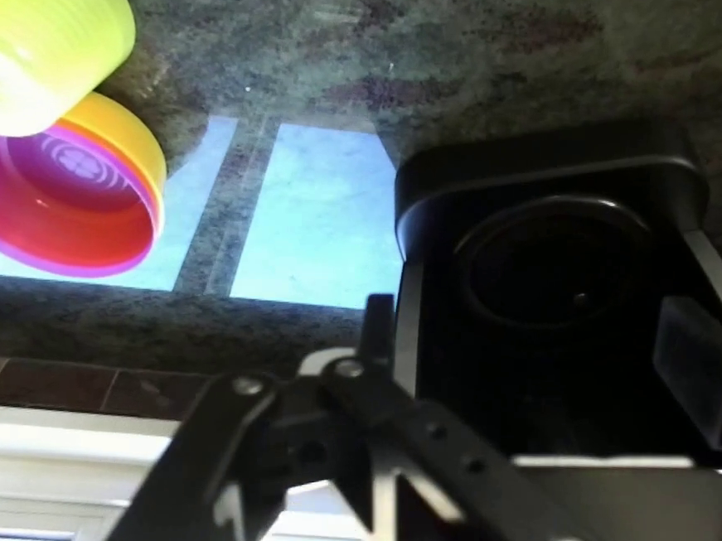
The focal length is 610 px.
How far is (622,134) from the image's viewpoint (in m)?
0.358

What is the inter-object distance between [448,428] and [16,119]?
29.4 centimetres

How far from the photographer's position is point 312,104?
1.248ft

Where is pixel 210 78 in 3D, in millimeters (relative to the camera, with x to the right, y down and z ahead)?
(-90, -116, 373)

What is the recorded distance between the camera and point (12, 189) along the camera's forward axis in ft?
1.345

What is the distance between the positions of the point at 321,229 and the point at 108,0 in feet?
0.651

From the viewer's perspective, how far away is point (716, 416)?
12.7cm

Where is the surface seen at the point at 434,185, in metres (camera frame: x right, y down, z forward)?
(0.046, -0.053, 0.376)

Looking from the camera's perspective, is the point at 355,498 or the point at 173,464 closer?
the point at 173,464

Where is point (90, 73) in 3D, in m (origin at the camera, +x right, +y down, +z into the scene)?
(-0.139, -0.102, 0.325)

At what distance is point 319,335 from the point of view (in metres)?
0.549

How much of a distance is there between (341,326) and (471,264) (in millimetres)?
167

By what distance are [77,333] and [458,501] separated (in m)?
0.560

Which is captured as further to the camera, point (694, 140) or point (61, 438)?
point (61, 438)

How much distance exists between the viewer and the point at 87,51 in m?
0.319

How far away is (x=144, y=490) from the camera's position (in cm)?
9.1

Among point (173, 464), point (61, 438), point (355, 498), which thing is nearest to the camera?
point (173, 464)

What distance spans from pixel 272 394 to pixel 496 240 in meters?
0.303

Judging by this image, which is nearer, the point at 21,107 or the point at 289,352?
the point at 21,107

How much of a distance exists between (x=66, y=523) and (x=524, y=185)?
0.486 m

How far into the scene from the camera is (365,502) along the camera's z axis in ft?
0.367

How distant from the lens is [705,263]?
0.345 m

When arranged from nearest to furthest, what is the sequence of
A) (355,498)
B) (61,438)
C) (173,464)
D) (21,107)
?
(173,464) < (355,498) < (21,107) < (61,438)
